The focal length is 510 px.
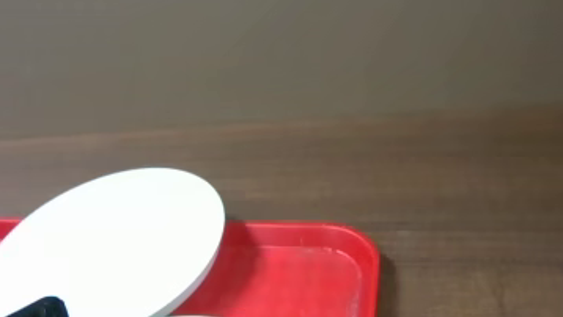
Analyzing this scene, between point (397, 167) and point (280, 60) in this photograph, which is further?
point (280, 60)

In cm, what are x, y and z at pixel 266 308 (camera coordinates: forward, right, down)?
(35.7, -0.9, 10.3)

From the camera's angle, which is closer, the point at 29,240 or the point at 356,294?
the point at 356,294

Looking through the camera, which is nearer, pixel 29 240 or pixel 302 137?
pixel 29 240

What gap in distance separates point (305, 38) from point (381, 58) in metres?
0.090

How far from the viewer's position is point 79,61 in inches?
25.54

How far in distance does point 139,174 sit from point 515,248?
0.322 metres

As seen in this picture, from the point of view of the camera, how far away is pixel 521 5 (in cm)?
51.6

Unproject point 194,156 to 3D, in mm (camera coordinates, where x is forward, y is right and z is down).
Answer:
(587, -97, -3)

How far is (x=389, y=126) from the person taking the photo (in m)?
0.580

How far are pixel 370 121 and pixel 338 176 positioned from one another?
0.125m

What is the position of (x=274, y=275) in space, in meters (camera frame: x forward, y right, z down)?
(0.385, -0.004, 0.087)

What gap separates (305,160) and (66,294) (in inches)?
10.00

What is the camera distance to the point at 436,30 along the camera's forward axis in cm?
54.7

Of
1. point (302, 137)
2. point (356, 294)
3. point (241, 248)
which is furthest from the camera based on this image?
point (302, 137)

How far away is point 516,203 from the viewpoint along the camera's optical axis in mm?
417

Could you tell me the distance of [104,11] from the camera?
1.992 feet

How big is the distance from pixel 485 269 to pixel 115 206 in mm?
311

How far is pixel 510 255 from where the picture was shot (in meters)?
0.365

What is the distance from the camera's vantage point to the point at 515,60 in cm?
54.7

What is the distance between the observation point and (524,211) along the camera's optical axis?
0.405m

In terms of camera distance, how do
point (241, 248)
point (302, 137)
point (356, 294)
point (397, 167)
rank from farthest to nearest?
point (302, 137) > point (397, 167) > point (241, 248) > point (356, 294)

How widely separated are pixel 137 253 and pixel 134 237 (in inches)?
0.72
